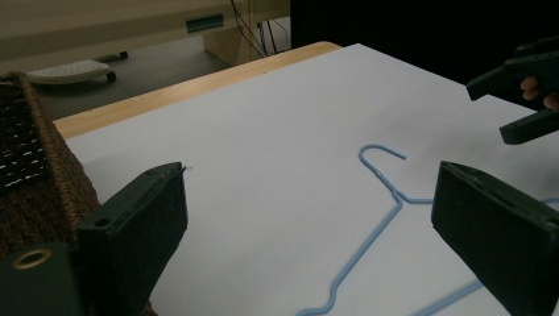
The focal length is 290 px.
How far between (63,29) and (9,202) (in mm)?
1148

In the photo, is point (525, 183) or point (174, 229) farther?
point (525, 183)

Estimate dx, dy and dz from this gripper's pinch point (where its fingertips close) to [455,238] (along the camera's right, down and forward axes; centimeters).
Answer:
(4.3, 1.7, -2.9)

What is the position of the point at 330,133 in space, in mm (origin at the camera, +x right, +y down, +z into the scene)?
(72, -35, 408)

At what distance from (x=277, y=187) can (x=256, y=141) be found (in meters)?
0.088

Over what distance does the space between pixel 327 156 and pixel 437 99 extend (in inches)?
10.35

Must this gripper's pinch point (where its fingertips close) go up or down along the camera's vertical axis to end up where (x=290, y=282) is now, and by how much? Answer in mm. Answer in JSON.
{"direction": "down", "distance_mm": 100}

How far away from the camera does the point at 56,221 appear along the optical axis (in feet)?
0.900

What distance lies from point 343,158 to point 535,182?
234mm

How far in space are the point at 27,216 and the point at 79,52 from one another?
3.916ft

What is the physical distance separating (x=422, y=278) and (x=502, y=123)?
334 mm

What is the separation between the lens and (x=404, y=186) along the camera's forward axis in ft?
1.104

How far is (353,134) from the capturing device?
0.409 metres

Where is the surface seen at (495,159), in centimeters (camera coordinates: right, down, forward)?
(28.6, 0.2, 37.7)

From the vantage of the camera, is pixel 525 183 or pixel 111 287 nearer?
pixel 111 287

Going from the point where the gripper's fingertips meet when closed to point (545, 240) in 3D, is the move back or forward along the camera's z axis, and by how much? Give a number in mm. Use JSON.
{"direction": "back", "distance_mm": 56}

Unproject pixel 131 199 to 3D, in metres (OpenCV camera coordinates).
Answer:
(-0.036, 0.010, 0.070)

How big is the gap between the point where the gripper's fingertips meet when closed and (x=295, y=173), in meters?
0.234

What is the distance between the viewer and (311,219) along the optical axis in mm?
297

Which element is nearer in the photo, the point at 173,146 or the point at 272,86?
the point at 173,146

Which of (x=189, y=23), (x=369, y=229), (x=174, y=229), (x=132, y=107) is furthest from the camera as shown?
(x=189, y=23)

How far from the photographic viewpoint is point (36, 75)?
1.430 metres

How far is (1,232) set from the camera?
26.5cm

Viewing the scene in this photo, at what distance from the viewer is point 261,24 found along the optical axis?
71.30 inches

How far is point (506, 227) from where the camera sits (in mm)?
67

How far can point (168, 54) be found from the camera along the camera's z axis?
192.2 centimetres

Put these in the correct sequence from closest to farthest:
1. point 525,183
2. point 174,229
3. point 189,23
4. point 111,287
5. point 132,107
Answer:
1. point 111,287
2. point 174,229
3. point 525,183
4. point 132,107
5. point 189,23
